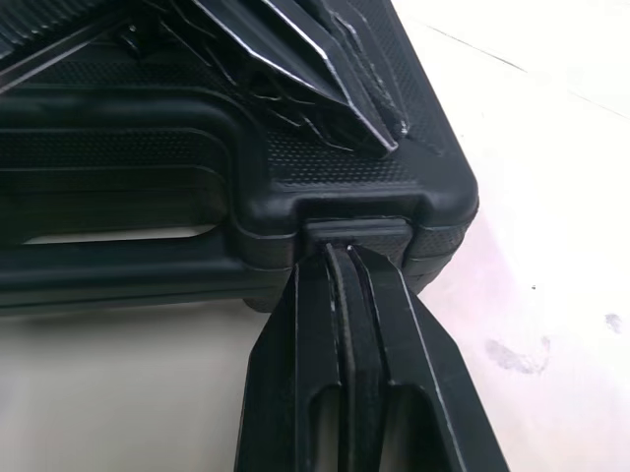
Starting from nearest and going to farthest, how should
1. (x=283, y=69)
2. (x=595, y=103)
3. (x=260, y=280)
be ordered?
(x=283, y=69)
(x=260, y=280)
(x=595, y=103)

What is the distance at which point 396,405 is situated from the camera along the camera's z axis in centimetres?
5.6

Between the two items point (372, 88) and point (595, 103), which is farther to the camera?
point (595, 103)

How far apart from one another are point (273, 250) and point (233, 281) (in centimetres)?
1.6

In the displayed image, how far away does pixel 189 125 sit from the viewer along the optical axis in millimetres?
107

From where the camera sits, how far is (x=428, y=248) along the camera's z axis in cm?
10.4

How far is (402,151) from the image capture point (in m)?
0.101

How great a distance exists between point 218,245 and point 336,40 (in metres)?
0.056

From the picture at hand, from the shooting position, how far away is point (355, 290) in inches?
2.72

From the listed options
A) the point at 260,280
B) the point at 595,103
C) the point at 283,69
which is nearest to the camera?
the point at 283,69

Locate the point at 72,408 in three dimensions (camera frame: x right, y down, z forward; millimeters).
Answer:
(-71, 51, 113)

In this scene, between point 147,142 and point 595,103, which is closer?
point 147,142

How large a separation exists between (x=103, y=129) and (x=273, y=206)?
0.178ft

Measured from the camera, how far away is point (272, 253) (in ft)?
0.313

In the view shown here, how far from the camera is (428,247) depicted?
0.103m

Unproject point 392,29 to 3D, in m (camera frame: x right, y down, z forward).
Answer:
(0.026, -0.069, 0.129)

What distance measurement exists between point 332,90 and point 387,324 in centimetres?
5.2

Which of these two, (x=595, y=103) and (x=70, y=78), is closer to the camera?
(x=70, y=78)

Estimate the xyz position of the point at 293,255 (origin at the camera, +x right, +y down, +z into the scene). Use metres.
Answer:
(-0.005, 0.005, 0.097)

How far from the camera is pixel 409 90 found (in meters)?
0.113

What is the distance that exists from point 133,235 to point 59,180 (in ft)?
0.103

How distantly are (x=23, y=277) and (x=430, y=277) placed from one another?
0.108 metres

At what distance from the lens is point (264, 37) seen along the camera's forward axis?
83 millimetres
